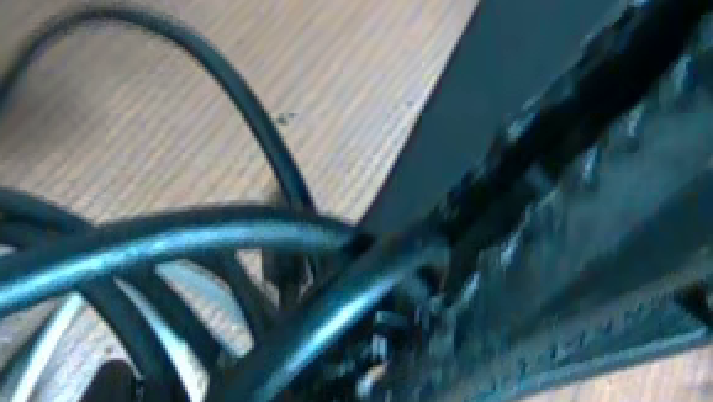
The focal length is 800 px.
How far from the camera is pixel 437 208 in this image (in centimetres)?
10.5

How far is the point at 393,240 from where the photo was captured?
104 millimetres

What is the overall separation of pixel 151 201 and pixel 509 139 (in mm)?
161

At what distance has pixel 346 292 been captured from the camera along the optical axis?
97 millimetres

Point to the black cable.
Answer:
(134, 23)

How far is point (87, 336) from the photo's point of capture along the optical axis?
0.22 metres

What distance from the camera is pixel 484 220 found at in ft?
0.35

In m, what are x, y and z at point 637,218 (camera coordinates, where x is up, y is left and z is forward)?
(-0.002, -0.030, 0.097)

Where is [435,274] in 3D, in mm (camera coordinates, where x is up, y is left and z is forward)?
(-9, -9, 105)

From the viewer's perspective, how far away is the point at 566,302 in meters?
0.10

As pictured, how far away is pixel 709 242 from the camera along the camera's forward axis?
0.09 m

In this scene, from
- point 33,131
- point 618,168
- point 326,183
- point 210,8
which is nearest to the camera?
point 618,168

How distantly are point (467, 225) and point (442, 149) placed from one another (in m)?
0.01

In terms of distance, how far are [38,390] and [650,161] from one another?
165 millimetres

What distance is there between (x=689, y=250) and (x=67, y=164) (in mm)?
176

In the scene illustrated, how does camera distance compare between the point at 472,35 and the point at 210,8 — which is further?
the point at 210,8

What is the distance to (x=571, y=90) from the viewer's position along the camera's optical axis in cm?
10.3

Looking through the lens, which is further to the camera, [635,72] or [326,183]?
[326,183]
